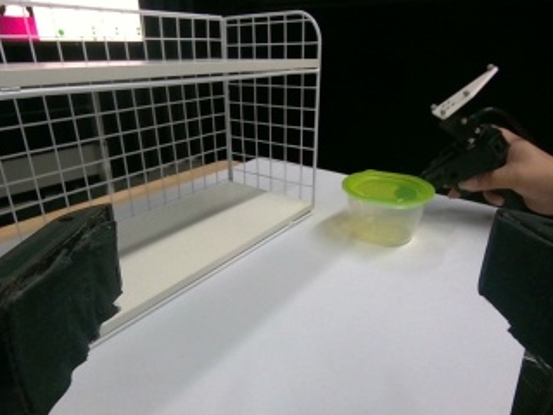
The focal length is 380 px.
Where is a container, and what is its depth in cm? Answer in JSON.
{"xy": [387, 206], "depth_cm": 39.5}
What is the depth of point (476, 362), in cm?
27.5
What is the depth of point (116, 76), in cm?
25.1
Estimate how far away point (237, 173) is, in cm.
67.7
